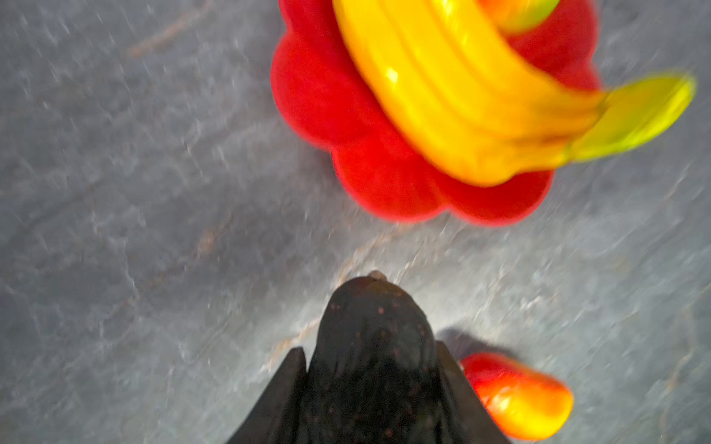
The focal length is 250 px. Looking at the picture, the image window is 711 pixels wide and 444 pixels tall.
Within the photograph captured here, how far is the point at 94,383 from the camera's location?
0.614ft

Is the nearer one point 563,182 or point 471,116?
point 471,116

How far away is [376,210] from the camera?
0.16 m

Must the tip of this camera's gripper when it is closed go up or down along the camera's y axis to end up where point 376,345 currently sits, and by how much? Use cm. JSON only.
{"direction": "up", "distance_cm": 1.8}

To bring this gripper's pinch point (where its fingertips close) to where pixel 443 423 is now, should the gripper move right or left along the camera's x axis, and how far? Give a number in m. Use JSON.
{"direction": "right", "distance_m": 0.021}

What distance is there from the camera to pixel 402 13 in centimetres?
18.3

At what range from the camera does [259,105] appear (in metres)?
0.22

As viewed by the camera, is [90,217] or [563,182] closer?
[90,217]

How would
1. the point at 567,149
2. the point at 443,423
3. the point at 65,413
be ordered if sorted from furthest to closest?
the point at 65,413 > the point at 567,149 > the point at 443,423

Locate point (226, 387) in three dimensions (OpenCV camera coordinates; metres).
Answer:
(-0.103, 0.123, 0.194)

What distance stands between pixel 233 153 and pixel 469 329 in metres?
0.25

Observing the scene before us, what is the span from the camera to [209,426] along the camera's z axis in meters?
0.19

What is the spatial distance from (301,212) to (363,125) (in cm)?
8.9

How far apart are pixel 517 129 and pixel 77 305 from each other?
353 millimetres

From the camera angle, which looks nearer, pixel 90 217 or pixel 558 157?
pixel 558 157

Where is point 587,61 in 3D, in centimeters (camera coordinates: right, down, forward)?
(17.7, -11.4, 19.2)

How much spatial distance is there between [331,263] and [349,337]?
5.51 inches

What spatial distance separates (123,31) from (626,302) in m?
0.50

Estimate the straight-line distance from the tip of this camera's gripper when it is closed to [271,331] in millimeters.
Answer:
131

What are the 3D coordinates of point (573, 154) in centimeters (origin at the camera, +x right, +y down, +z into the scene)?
(11.9, -3.3, 13.8)

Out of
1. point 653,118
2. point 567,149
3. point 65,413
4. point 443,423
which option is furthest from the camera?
point 65,413

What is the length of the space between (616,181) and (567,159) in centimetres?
16.3

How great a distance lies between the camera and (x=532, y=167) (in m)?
0.16

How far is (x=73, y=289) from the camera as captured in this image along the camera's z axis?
193 mm

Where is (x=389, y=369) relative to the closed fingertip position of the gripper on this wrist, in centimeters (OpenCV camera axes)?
(0.9, -1.3, -2.7)

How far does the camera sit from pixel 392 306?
0.254 feet

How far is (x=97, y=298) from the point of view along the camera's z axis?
0.635 feet
